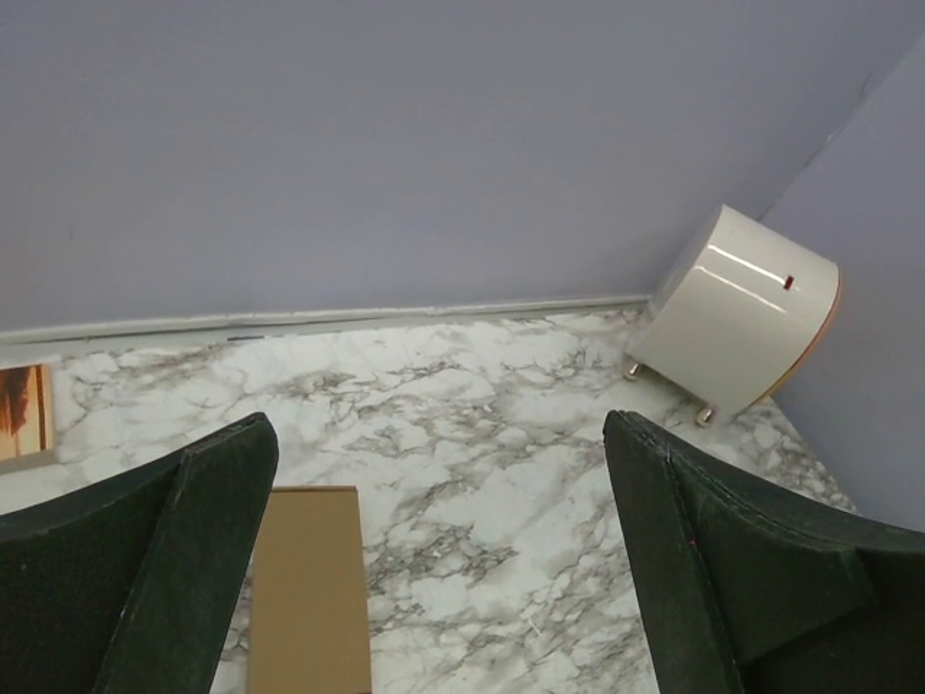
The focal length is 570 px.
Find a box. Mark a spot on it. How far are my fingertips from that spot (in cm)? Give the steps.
Where the fingertips would meet: pixel (440, 425), depth ≈ 14.9 cm
Box: pixel (310, 620), depth ≈ 45.4 cm
Forward = object depth - fingertip depth = 45.4 - 14.9 = 30.5 cm
Right of the fingertips ≈ -12.0 cm
Down from the fingertips ≈ 19.6 cm
Distance = sqrt(forward^2 + right^2 + down^2) = sqrt(30.5^2 + (-12.0)^2 + 19.6^2) = 38.2 cm
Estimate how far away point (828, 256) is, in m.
0.862
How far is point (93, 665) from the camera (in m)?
0.076
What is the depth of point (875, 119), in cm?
78.8
